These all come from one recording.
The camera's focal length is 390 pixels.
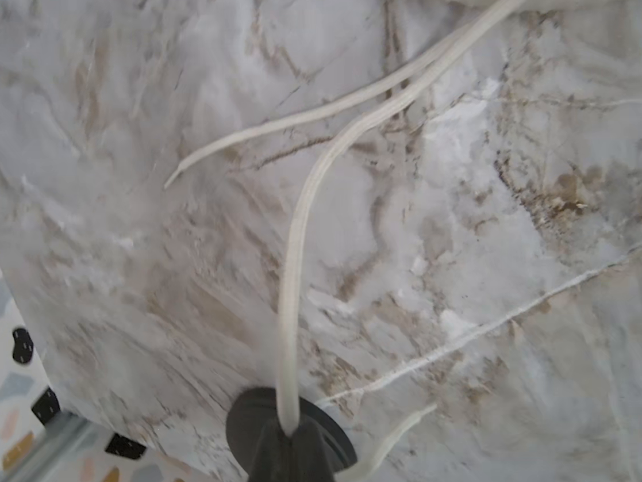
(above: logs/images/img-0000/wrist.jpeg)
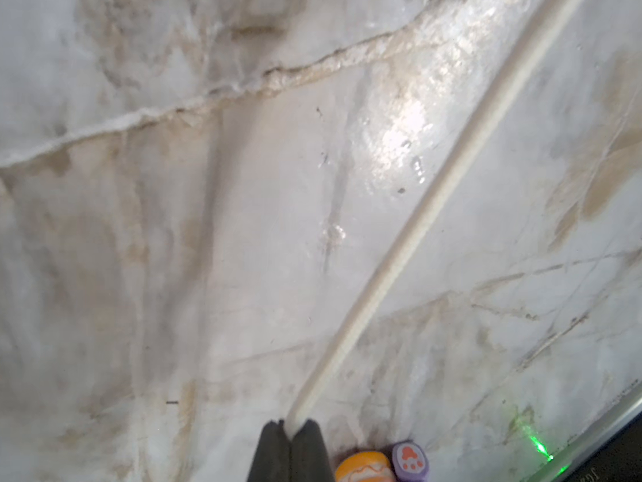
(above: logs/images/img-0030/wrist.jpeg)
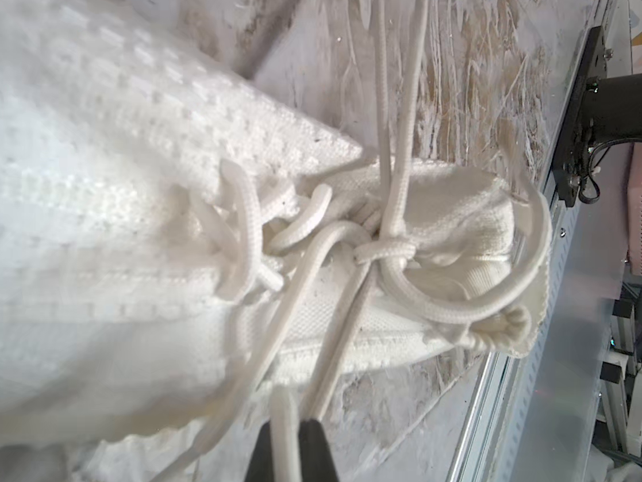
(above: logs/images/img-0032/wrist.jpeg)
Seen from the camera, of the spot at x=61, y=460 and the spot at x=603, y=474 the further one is the spot at x=603, y=474.
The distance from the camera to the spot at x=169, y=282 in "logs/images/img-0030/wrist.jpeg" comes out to 11.2 cm.
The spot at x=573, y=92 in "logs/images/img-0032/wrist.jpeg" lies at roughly 41.0 cm from the camera.
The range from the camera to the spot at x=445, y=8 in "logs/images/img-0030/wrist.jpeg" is 9.6 cm.
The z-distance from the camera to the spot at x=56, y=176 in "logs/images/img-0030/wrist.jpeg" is 9.2 cm.
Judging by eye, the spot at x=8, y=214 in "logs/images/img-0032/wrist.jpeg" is 6.0 cm from the camera.
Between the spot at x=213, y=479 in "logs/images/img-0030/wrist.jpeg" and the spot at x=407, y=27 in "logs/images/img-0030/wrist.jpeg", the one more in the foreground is the spot at x=407, y=27 in "logs/images/img-0030/wrist.jpeg".
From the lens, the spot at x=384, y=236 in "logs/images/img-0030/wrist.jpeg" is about 12.2 cm away.
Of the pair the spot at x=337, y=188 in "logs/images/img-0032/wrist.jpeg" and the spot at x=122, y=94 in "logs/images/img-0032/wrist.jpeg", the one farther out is the spot at x=337, y=188 in "logs/images/img-0032/wrist.jpeg".
